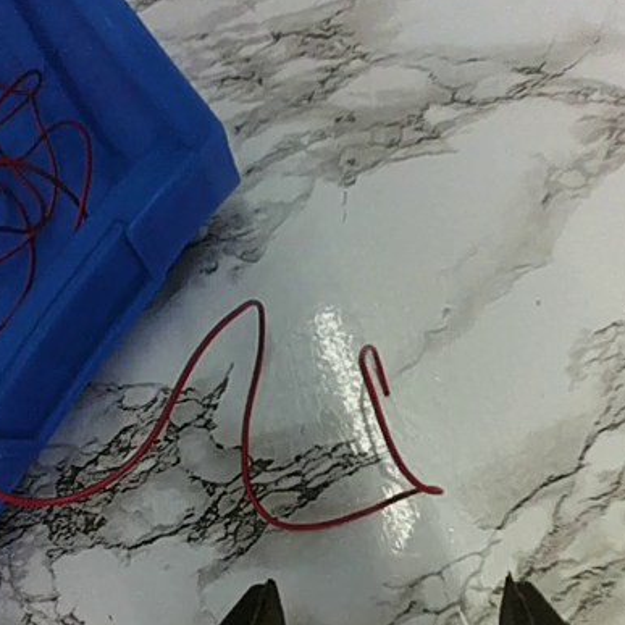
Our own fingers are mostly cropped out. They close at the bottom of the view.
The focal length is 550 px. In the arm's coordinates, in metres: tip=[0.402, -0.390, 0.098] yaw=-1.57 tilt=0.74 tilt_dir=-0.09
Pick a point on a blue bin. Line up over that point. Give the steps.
Blue bin: at (12, 2)
Where the gripper would land: (375, 563)
Error right in the picture ≈ -0.112 m
Error up in the picture ≈ 0.154 m
Picture right, in the arm's axes = (cos(yaw), sin(yaw)) = (cos(-1.57), sin(-1.57)) = (0.001, -1.000)
Picture up, in the arm's axes = (-sin(yaw), cos(yaw)) = (1.000, 0.001)
Move = error right · picture right + error up · picture up = -0.112 · (0.001, -1.000) + 0.154 · (1.000, 0.001) = (0.154, 0.112) m
Target = tip + move = (0.402, -0.390) + (0.154, 0.112) = (0.556, -0.278) m
Distance to move = √(0.154² + 0.112²) = 0.190 m
Lined up before the move (within 0.02 m)? 0.190 ≥ 0.02, so no
